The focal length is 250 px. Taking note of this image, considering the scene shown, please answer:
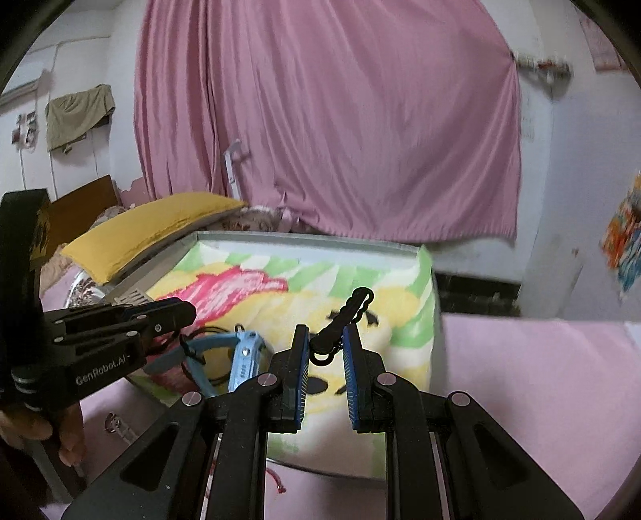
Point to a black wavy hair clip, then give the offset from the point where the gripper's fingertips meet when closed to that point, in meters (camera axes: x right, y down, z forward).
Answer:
(347, 316), offset (0.013, -0.010, 0.007)

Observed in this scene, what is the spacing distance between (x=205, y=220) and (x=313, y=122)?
745mm

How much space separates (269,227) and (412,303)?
2.915ft

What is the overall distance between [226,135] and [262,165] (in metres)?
0.31

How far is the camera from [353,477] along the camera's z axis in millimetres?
104

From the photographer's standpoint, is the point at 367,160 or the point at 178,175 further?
the point at 178,175

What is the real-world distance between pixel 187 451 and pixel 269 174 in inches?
55.32

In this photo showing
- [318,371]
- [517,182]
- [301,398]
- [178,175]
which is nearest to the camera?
[301,398]

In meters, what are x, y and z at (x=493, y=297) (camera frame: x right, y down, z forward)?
(1.061, 0.169, 1.252)

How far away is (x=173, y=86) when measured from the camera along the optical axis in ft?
3.47

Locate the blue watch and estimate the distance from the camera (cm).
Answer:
(244, 356), 13.7 cm

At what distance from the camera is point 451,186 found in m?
1.02

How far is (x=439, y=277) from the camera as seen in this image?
4.318 feet

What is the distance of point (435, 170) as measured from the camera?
1.01 meters

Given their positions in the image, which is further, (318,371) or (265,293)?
(265,293)

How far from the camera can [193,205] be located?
2.335 ft

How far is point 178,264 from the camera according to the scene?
1.093 ft

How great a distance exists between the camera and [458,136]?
0.88 m

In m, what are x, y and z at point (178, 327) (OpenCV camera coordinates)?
(-0.103, 0.042, 0.151)

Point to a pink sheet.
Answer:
(541, 380)
